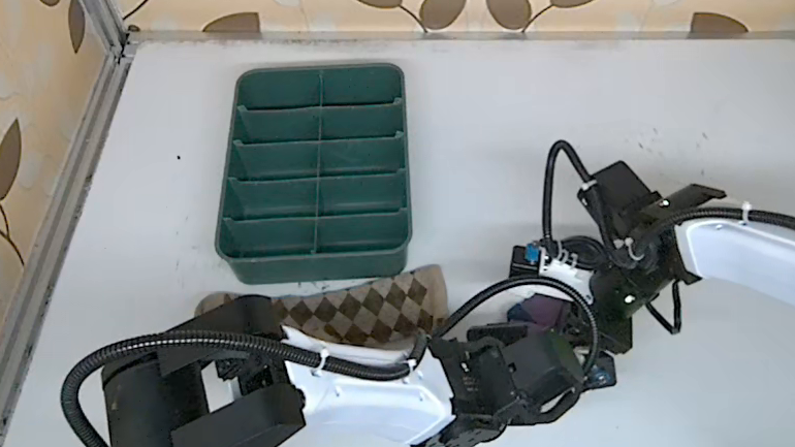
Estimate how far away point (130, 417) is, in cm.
46.7
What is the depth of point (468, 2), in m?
1.216
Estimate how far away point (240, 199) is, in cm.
97.8
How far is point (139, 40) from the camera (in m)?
1.250
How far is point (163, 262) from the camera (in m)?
0.980
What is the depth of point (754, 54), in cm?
122.0
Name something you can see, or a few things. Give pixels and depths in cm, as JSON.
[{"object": "green plastic divided tray", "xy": [315, 185], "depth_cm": 97.2}]
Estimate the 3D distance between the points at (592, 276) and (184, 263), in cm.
51.4
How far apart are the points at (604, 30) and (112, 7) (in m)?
0.798
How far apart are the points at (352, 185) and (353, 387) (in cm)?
47.5
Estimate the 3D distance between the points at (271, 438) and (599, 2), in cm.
92.6
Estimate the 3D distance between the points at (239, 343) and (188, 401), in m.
0.049
